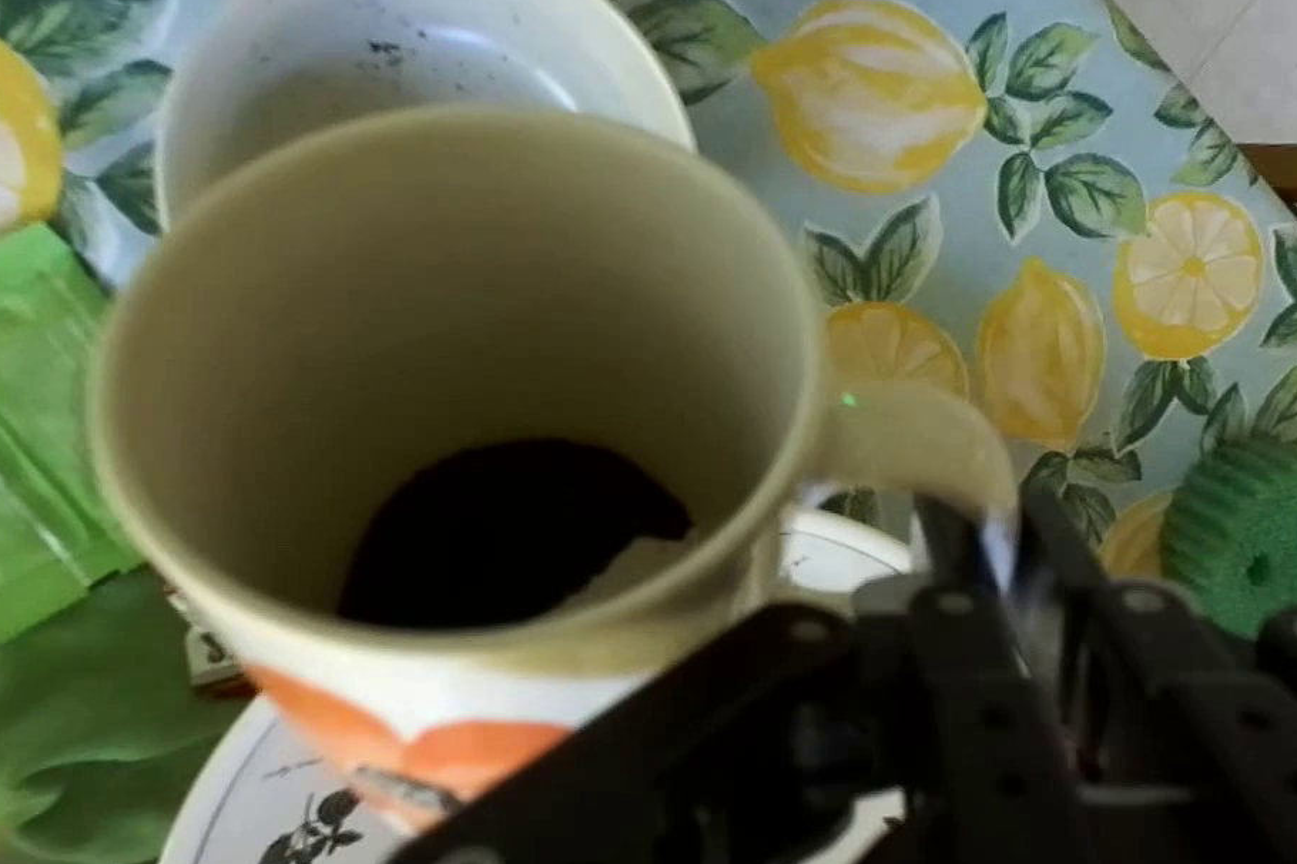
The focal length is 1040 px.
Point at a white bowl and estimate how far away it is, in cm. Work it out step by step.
Position in the image: (290, 37)
Edge pixels: (167, 92), (627, 22)
Size in pixels = sqrt((627 - 167)^2 + (92 - 22)^2) = 465 px
True size: about 11.7 cm
Distance from the camera = focal length * true size / size in pixels = 1040 * 11.7 / 465 = 26.2 cm
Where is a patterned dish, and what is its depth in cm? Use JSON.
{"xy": [231, 837], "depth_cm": 32.7}
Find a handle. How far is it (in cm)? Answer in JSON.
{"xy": [910, 438], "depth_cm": 16.4}
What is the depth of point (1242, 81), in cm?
134.8
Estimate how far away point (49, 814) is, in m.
0.336
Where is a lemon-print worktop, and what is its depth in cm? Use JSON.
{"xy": [872, 96], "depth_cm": 39.0}
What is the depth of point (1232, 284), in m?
0.463
